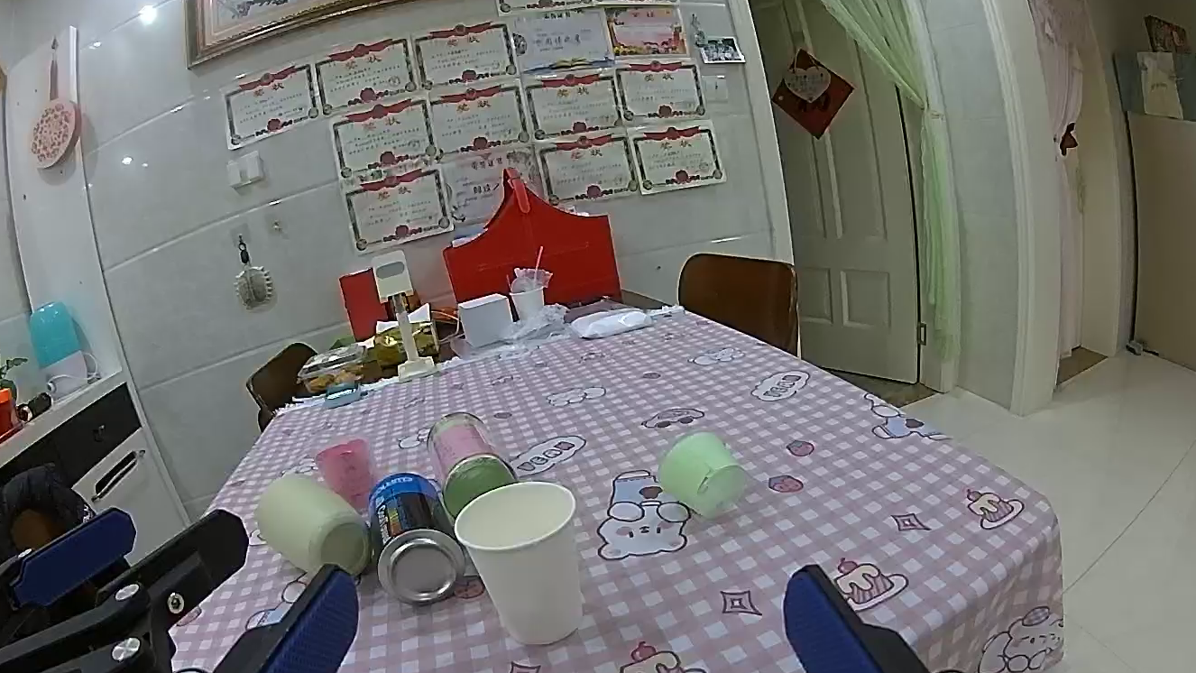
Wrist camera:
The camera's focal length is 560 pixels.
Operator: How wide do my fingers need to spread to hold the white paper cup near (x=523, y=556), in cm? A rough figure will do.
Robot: Around 6 cm
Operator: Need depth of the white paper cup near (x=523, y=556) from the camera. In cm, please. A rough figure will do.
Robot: Around 30 cm
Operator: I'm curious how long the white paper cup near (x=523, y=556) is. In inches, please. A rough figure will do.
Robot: Around 4 in
